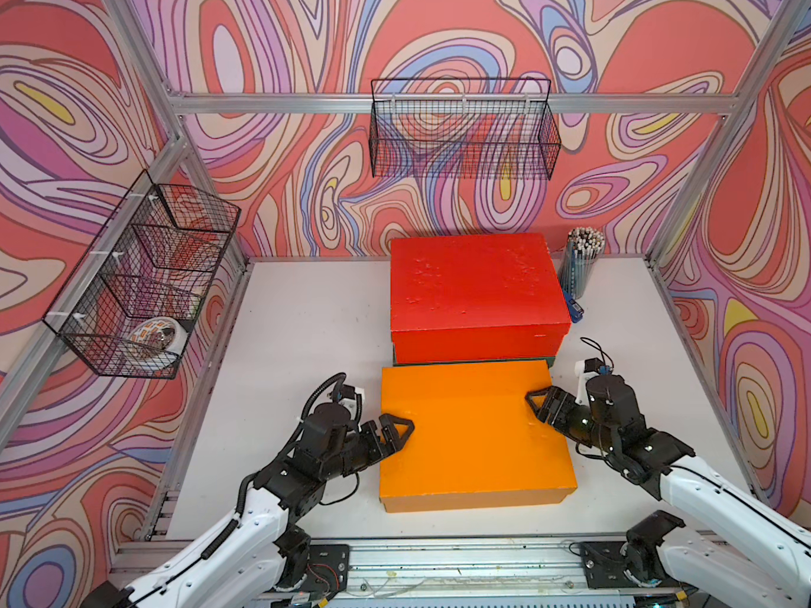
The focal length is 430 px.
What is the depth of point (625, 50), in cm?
85.3
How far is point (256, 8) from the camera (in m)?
0.799
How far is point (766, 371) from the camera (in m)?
0.853
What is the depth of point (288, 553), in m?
0.636
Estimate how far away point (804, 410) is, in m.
0.767
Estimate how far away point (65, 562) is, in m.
0.659
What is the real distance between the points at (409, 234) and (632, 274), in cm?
63.8
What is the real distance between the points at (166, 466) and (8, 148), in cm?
64.8
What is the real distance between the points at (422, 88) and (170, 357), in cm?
70.4
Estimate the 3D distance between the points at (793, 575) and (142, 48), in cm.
122.8
